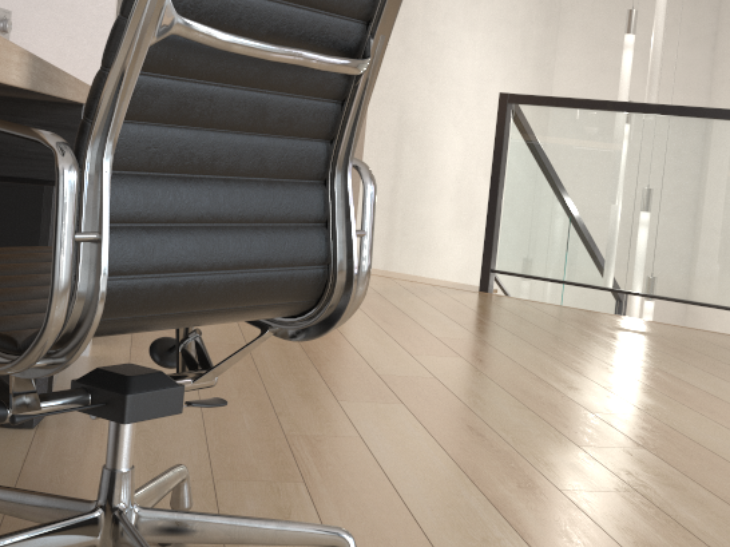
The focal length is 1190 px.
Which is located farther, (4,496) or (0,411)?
(4,496)

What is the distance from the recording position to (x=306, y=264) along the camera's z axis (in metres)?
1.65

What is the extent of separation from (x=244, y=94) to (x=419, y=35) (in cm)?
551

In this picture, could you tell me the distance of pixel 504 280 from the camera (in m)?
6.10

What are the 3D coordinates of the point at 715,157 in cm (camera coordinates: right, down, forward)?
(158, -52, 524)

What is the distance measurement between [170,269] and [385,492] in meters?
1.09

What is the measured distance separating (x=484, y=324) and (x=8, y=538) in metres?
3.43

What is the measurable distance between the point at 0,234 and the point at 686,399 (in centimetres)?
211

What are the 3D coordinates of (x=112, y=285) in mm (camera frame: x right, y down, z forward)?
(-282, 13, 1359)

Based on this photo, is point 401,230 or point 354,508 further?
point 401,230

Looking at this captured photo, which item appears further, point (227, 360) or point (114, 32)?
point (227, 360)

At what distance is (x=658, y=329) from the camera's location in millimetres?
5152

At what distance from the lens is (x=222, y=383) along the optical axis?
327 cm

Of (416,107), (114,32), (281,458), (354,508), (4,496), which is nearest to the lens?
(114,32)

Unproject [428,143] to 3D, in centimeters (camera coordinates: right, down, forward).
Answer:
(38, -78, 709)

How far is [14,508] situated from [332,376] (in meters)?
1.83

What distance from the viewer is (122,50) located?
4.18ft

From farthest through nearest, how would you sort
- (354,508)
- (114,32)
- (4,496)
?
(354,508), (4,496), (114,32)

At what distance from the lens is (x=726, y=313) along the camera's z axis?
810cm

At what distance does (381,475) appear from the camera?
251cm

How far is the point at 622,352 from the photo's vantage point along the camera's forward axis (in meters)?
4.42

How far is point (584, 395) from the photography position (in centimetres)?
355

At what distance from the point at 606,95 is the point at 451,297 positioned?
3425mm
